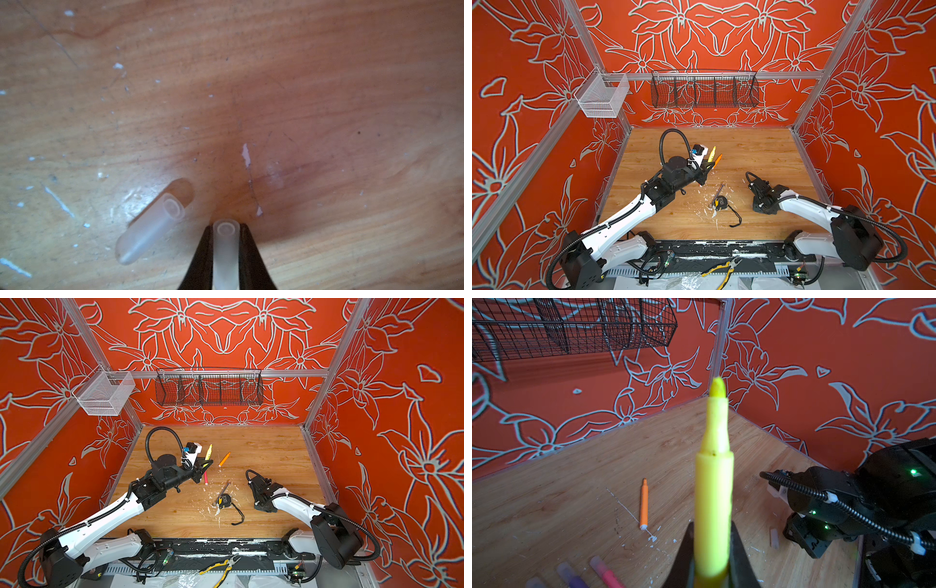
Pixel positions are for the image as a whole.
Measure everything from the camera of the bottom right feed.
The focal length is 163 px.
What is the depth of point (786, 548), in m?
0.365
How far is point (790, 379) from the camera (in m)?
0.621
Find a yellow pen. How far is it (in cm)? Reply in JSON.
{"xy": [713, 478], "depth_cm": 5.7}
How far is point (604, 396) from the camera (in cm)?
51.4
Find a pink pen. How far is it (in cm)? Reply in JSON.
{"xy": [605, 571], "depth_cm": 28.6}
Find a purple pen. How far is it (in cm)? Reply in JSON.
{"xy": [571, 574], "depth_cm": 27.9}
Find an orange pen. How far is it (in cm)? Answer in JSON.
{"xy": [644, 503], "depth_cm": 37.8}
